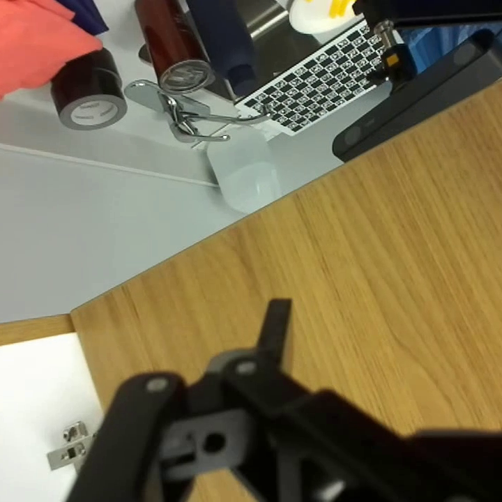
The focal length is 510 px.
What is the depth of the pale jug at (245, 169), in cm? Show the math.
Actual span ≈ 16.9 cm
Edge pixels: (218, 181), (274, 158)
Apparent span = √((274 - 218)² + (181 - 158)²) = 61 px
Distance = focal length · actual span / apparent span = 510 · 16.9 / 61 = 141.3 cm
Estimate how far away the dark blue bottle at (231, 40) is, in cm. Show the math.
Actual span ≈ 8.8 cm
Edge pixels: (207, 51), (249, 33)
Apparent span = √((249 - 207)² + (51 - 33)²) = 46 px
Distance = focal length · actual span / apparent span = 510 · 8.8 / 46 = 97.6 cm
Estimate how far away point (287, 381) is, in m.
0.11
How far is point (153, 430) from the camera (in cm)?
9.4
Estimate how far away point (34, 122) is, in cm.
100.7
